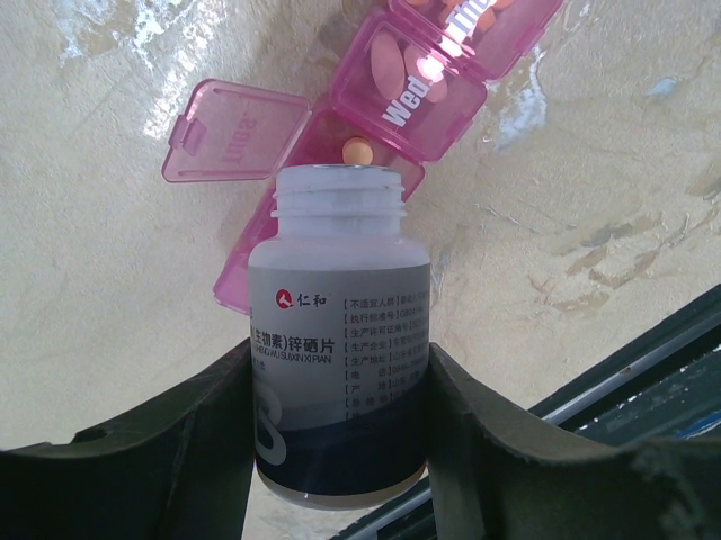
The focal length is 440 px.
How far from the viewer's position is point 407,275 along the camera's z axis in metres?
0.11

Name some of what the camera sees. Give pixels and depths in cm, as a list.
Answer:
- white uncapped plastic bottle (339, 360): 10.3 cm

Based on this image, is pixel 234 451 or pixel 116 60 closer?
pixel 234 451

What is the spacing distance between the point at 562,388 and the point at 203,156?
23.4 cm

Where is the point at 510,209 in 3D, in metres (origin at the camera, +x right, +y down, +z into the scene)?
(0.056, -0.025, 0.173)

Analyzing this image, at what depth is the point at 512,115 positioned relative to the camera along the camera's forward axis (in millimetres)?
149

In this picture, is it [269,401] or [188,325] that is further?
[188,325]

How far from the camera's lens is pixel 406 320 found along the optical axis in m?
0.11

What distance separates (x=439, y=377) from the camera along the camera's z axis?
108 millimetres

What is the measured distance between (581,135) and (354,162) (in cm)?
8.3

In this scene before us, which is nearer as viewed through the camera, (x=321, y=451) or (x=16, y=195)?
(x=321, y=451)

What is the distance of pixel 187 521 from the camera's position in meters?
0.08

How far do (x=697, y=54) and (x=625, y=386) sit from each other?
0.19 m

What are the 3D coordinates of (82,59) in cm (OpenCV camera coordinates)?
(-8.5, -6.4, 13.0)

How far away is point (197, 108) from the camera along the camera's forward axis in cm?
9.4

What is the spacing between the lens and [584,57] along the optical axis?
0.14 metres

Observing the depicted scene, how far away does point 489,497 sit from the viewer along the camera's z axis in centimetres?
6.4

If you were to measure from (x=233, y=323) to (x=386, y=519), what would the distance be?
0.821 feet
